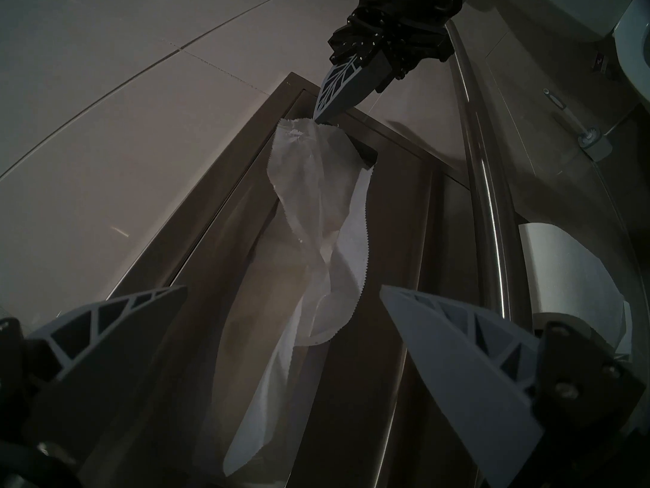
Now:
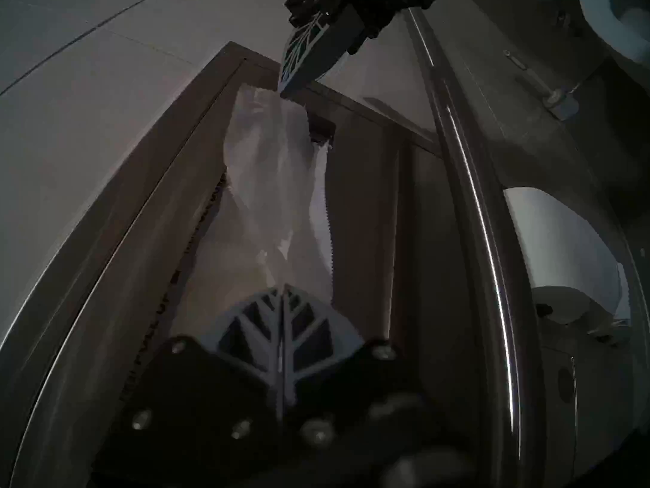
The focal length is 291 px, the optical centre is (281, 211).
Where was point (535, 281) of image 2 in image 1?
[540, 306]
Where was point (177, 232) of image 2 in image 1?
[245, 228]
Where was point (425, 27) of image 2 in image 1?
[464, 61]
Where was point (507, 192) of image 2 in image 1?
[526, 226]
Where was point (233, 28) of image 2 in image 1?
[292, 58]
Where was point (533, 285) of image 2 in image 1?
[539, 309]
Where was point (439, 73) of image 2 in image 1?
[473, 107]
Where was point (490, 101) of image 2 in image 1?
[524, 138]
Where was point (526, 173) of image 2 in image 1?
[551, 210]
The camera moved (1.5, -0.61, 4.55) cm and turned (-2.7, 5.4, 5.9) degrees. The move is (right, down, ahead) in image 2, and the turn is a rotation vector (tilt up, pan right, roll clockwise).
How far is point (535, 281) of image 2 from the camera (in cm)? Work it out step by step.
In image 1: (540, 306)
Lens distortion: too large to triangulate
Depth by eye ~ 22.1 cm
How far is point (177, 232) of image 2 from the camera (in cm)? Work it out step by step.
In image 1: (245, 228)
Lens distortion: small
With the camera's turn undone = (245, 228) rotated by (2.7, -5.4, -5.9) degrees = (218, 220)
Shift in x = 218 - 177 = 41 px
Pixels from centre = 218 - 281 = -63 px
Depth = (focal length * move right - pixels from centre * move ahead) / shift = (291 * 1.5 - (-63) * 4.55) / 41 = (436.5 - (-286.65)) / 41 = 723.15 / 41 = 17.6 cm
